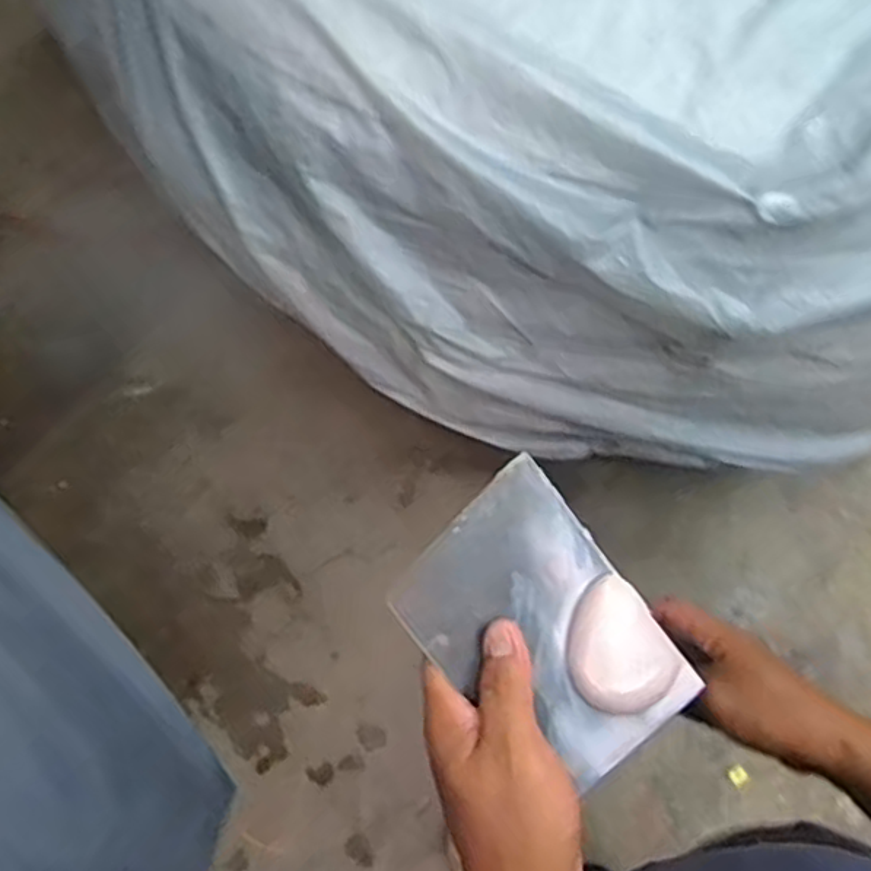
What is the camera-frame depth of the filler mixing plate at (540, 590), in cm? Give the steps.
Opposite edges: (456, 516), (646, 741)
Physical size across the line of sight ≈ 13.8 cm
Apparent size = √((646 - 456)² + (741 - 516)²) = 294 px
Focal length ≈ 890 px
Distance from the camera = focal length · physical size / apparent size = 890 · 13.8 / 294 = 41.8 cm
